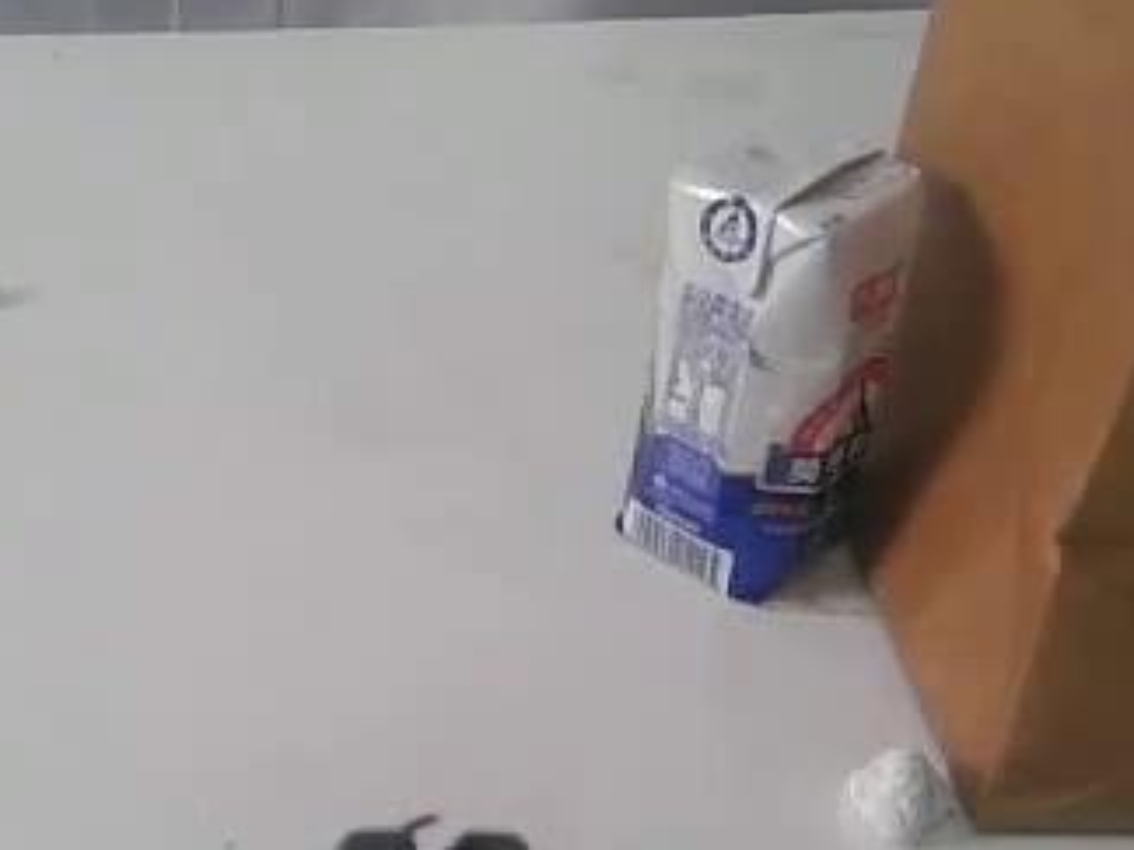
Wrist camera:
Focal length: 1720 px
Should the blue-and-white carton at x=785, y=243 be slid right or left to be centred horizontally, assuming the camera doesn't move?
left
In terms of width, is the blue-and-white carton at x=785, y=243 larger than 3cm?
yep
